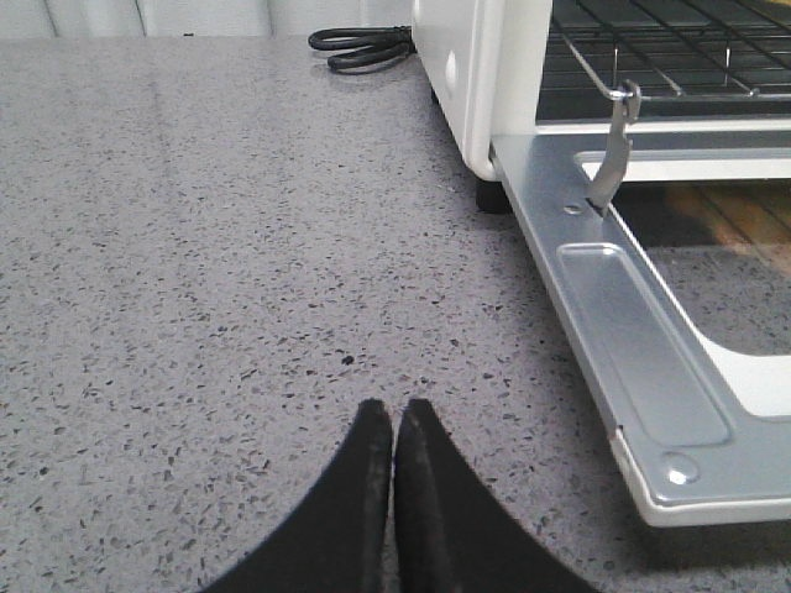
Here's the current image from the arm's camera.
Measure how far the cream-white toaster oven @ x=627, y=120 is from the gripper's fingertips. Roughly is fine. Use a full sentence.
The cream-white toaster oven @ x=627, y=120 sits 12 cm from the gripper's fingertips.
